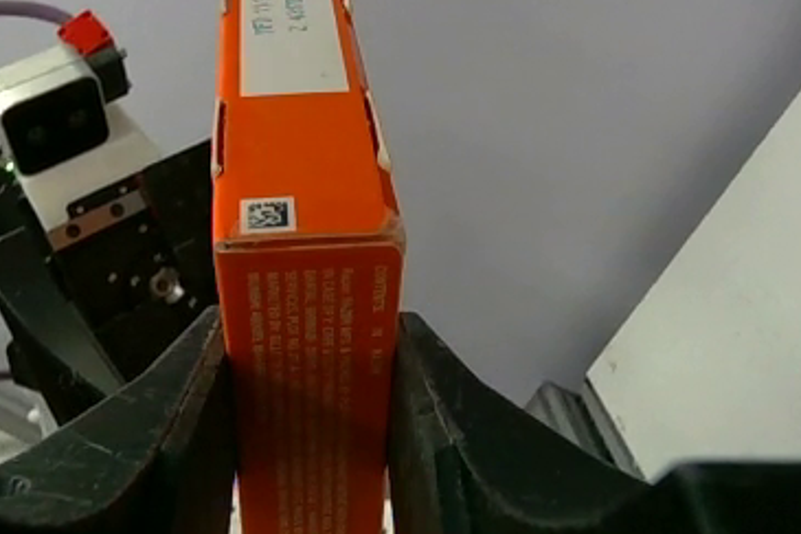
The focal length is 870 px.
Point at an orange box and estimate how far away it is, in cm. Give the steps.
Position in the image: (308, 229)
Opposite edges: (224, 334), (396, 334)
Apparent span = 396 − 224 = 172 px
True span ≈ 2.2 cm
Depth = focal length × true span / apparent span = 870 × 2.2 / 172 = 11.1 cm
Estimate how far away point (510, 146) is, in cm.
79.6
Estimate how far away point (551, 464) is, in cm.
7.7
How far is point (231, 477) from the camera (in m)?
0.117
